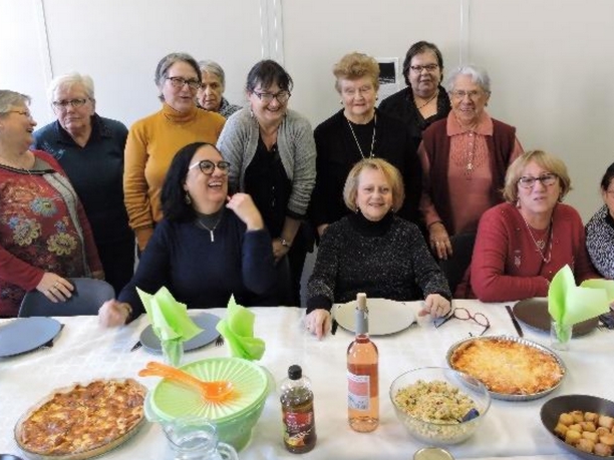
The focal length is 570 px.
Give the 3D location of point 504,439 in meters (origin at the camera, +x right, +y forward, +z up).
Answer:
(0.43, 1.22, -0.46)

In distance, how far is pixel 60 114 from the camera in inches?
107

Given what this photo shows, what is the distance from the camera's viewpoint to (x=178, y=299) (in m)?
2.20

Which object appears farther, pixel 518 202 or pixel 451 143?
pixel 451 143

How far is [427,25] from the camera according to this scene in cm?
355

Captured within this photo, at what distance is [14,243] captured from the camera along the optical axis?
2.29 m

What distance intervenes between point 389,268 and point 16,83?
2896 millimetres

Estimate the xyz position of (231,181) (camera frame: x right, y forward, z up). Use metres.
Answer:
(-0.33, 2.55, 0.21)

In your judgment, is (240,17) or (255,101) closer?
(255,101)

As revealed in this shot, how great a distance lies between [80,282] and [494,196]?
1.90 m

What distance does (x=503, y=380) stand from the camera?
1.42m

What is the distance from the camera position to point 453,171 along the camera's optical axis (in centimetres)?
276

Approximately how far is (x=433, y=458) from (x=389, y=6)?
305 cm

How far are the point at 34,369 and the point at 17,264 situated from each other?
717 mm

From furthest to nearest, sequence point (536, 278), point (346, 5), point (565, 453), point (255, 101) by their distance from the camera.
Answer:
point (346, 5), point (255, 101), point (536, 278), point (565, 453)

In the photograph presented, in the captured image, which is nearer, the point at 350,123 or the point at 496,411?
the point at 496,411

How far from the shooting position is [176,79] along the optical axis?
2.61m

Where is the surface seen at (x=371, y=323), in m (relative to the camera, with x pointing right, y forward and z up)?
(0.21, 1.80, -0.30)

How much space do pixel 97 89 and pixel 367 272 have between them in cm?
243

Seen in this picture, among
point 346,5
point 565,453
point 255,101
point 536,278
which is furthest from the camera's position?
point 346,5

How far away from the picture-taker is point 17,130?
2258 mm

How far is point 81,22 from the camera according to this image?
3.61m

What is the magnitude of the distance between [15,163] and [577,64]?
10.7 feet
